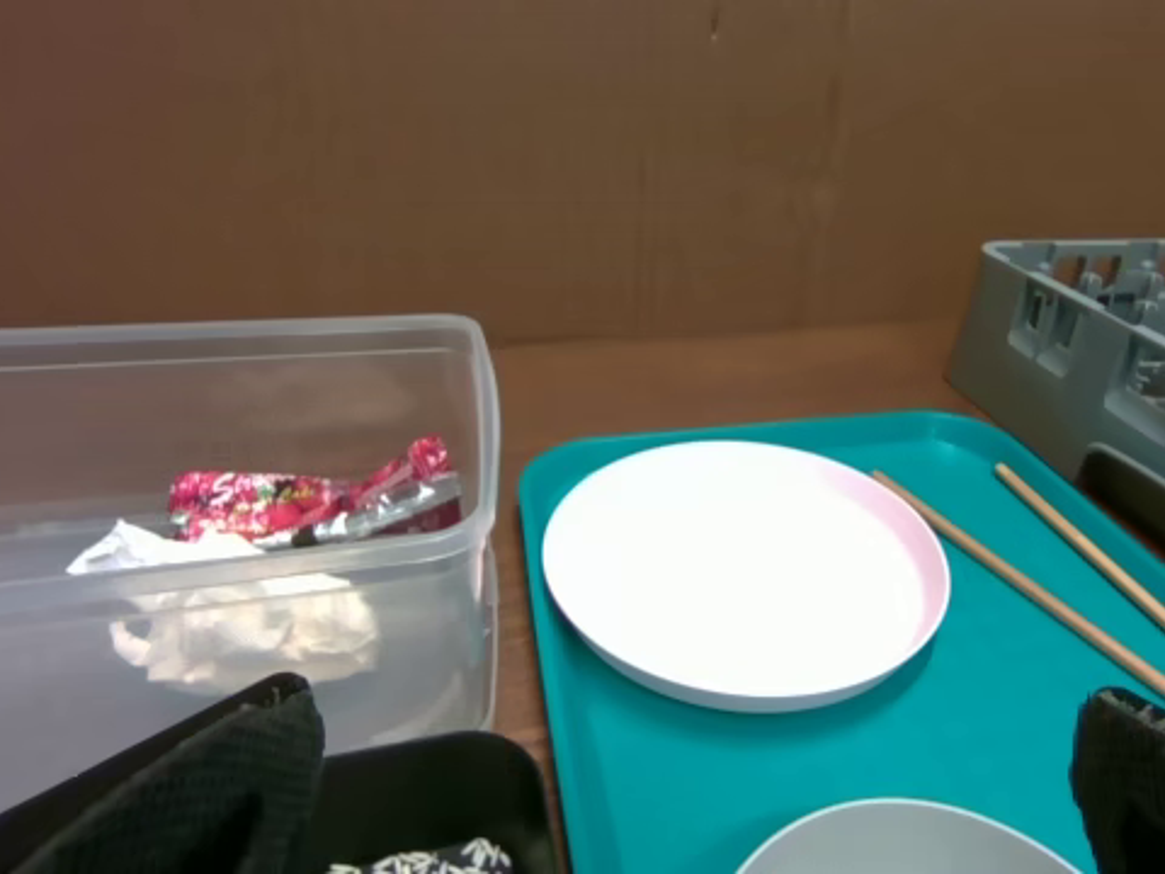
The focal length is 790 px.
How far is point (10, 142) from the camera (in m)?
0.46
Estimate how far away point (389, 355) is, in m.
0.37
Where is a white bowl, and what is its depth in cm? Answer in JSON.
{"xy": [889, 836], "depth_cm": 22.4}
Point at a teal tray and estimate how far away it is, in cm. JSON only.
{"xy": [685, 778], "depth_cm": 28.2}
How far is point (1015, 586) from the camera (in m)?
0.38
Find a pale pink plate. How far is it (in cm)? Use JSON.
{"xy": [743, 569], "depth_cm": 37.6}
